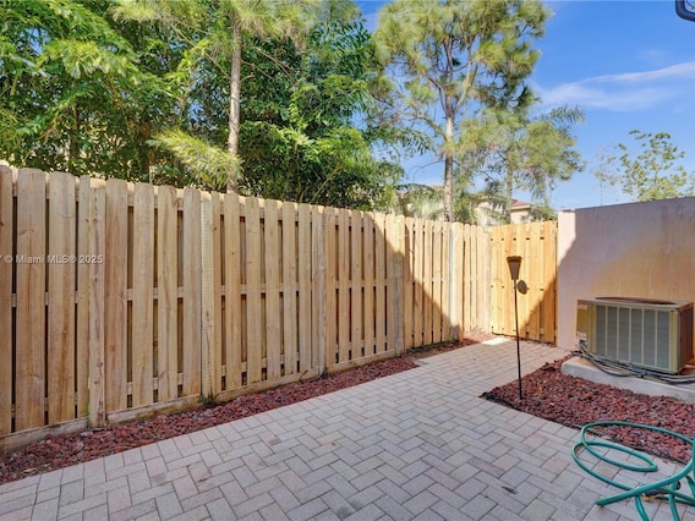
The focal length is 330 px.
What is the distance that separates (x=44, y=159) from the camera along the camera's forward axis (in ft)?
15.2

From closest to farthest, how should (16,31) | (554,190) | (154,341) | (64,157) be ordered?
(154,341) < (16,31) < (64,157) < (554,190)

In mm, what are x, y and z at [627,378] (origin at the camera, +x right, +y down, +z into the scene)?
(2960, 1254, 3546)

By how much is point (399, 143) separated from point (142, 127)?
18.4 feet

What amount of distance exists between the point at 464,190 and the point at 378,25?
496 centimetres

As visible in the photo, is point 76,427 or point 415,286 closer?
point 76,427

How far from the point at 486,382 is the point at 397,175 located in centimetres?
560

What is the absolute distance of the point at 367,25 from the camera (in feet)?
21.2

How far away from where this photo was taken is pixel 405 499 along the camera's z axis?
1.91 metres

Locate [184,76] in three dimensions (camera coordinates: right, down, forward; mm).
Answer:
(-2405, -2704, 4704)

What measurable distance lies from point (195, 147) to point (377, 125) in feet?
15.8

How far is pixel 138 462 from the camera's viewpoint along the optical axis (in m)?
2.21

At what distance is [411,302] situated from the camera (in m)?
4.95

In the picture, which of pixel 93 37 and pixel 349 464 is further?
pixel 93 37

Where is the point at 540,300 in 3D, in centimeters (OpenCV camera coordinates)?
(325, 67, 560)

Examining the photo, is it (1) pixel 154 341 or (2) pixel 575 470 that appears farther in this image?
(1) pixel 154 341

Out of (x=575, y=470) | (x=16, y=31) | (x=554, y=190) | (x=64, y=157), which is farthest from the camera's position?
(x=554, y=190)

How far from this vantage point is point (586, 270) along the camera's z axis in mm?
4826

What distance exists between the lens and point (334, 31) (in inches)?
233

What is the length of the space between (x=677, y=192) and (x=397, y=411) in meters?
15.8

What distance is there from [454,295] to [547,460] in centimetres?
339

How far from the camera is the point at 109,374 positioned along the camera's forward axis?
103 inches

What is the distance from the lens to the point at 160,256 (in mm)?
2868
